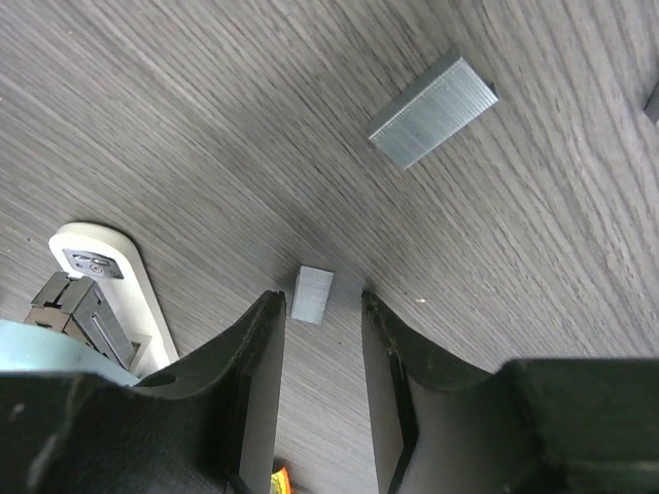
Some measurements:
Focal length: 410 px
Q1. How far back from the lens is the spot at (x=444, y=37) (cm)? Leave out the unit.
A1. 8.1

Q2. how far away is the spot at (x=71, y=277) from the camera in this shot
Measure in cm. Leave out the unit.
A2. 13.7

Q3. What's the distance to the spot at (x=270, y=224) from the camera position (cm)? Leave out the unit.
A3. 12.8

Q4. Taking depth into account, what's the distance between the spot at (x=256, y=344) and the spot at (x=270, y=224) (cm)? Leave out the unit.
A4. 4.6

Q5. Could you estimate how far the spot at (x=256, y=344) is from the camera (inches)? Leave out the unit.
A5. 3.7

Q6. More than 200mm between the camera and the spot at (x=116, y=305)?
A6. no

